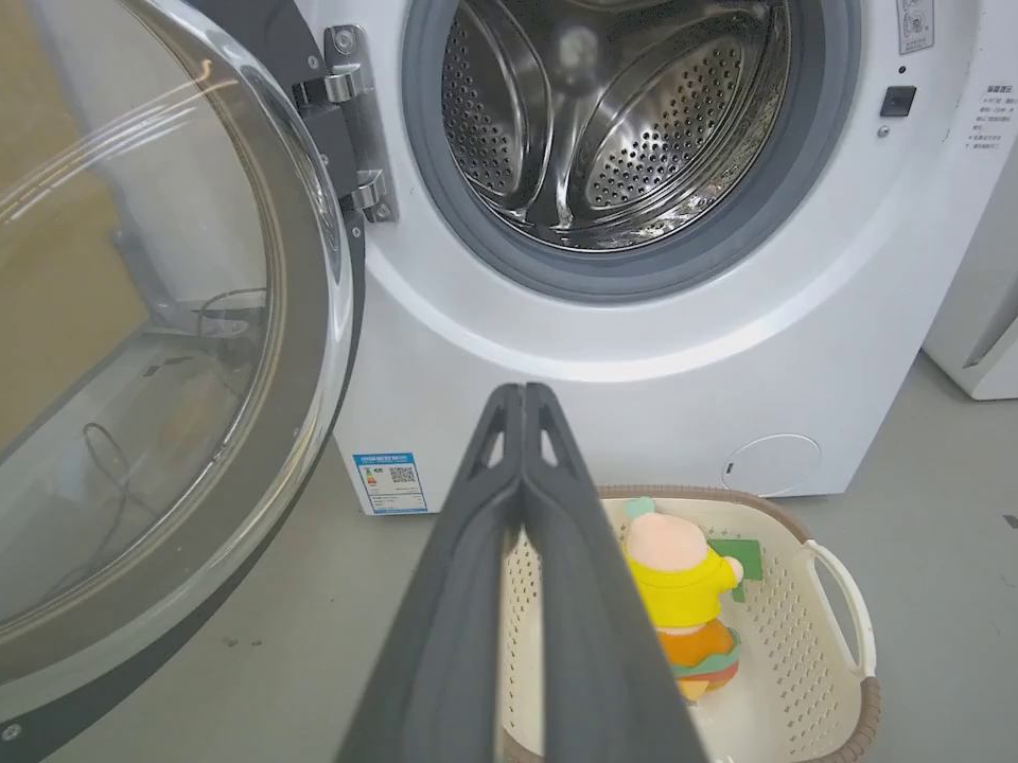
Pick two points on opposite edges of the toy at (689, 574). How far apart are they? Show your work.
Physical span ≈ 15.5 cm
Opposite edges: (664, 514), (732, 677)
Span in pixels = √((732 − 664)² + (677 − 514)²) = 177 px
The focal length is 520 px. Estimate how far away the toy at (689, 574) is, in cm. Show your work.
Depth = focal length × physical span ÷ span in pixels = 520 × 15.5 ÷ 177 = 45.5 cm
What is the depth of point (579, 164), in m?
0.773
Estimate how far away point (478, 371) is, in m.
0.512
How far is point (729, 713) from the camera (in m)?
0.468
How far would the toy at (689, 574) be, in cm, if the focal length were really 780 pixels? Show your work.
Depth = focal length × physical span ÷ span in pixels = 780 × 15.5 ÷ 177 = 68.3 cm
